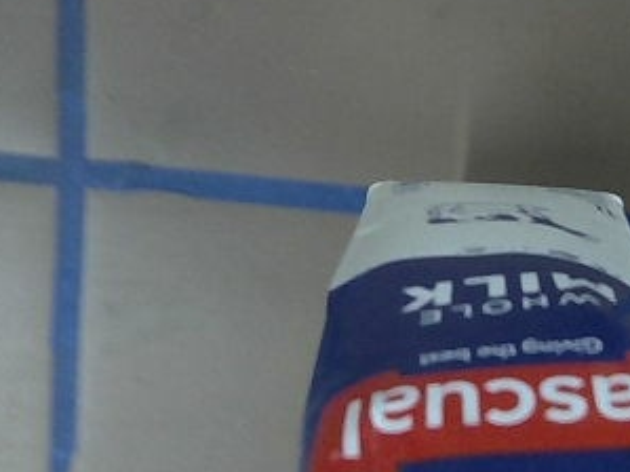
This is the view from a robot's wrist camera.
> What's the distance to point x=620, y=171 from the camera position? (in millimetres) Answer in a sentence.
Looking through the camera, point x=620, y=171 is about 339 millimetres away.
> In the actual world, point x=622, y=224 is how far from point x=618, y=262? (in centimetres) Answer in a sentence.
Going straight from point x=622, y=224 to point x=618, y=262 covers 3.7 centimetres.
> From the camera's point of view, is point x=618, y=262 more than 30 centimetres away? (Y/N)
N
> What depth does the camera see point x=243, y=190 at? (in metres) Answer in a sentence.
Point x=243, y=190 is at a depth of 0.353 metres.
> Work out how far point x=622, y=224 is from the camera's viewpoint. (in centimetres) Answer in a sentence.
Relative to the camera, point x=622, y=224 sits at a depth of 22.2 centimetres.
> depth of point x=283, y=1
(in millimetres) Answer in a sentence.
The z-distance from the camera to point x=283, y=1 is 341 millimetres.
